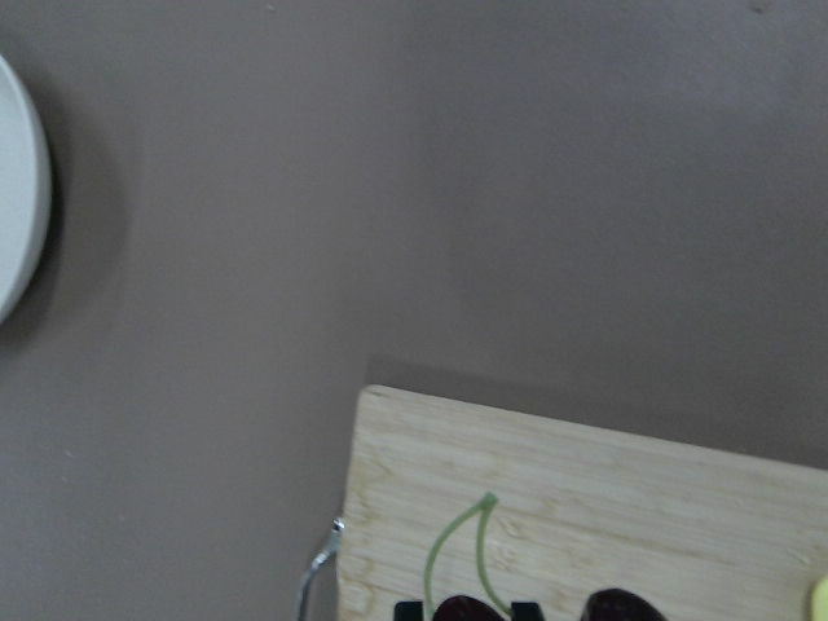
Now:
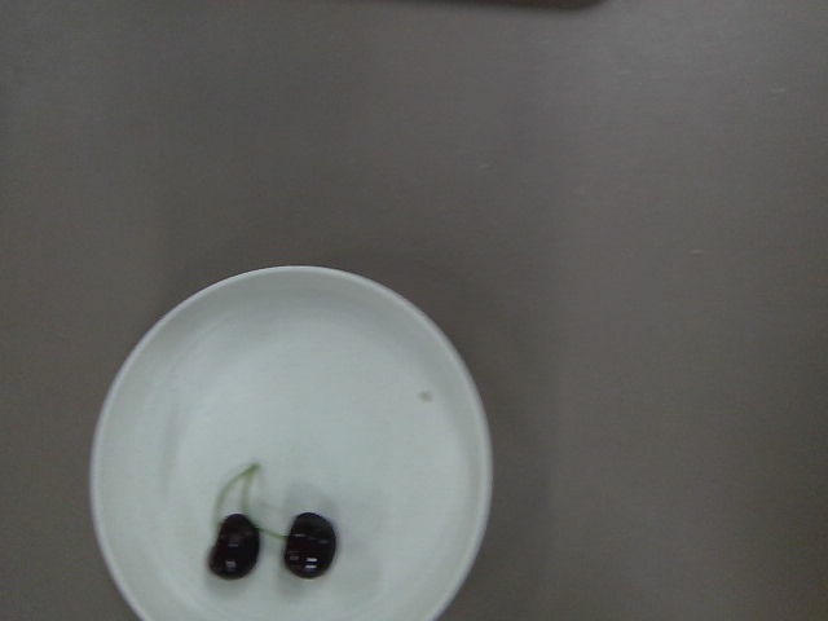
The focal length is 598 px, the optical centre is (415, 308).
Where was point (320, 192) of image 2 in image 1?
out of view
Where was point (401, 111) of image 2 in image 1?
out of view
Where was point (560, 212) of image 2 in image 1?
out of view
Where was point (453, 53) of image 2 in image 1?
out of view
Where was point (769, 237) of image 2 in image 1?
out of view
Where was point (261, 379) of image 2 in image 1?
out of view
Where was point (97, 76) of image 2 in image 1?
out of view
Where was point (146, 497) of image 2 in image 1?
out of view
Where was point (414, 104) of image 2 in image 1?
out of view
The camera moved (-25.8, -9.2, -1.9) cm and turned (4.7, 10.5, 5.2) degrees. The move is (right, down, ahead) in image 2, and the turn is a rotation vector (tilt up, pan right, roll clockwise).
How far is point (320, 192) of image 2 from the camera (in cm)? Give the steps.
Same point in image 1: out of view, so can't triangulate
Estimated depth ~ 33.2 cm
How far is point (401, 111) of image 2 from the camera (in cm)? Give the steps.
Same point in image 1: out of view, so can't triangulate
Estimated depth ~ 33.3 cm
